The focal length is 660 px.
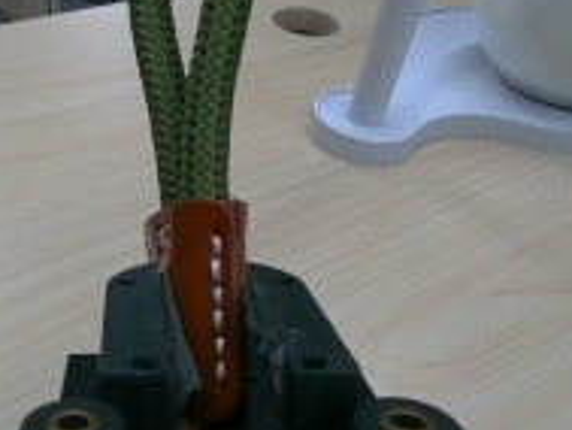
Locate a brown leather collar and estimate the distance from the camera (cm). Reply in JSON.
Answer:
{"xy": [210, 292], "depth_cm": 9.1}

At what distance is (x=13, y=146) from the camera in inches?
12.80

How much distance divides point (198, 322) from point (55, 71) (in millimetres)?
345

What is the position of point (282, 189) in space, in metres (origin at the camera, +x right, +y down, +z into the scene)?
(-0.003, -0.013, 0.344)

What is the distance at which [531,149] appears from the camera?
422 millimetres

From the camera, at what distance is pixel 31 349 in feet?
0.761

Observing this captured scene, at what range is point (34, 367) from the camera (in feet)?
0.742

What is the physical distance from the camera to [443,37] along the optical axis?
0.488m

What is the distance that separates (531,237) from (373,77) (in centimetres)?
11.2

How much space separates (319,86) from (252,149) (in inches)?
3.67

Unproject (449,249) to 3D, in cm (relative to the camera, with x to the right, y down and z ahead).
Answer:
(7.5, 1.7, 33.4)

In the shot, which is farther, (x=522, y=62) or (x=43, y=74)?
(x=522, y=62)

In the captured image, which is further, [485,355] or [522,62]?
[522,62]

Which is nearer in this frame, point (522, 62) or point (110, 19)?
point (522, 62)

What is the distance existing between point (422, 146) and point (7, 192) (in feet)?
0.764

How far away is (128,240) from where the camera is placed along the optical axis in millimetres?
289

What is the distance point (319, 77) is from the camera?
0.449 metres

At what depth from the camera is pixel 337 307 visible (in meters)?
0.287
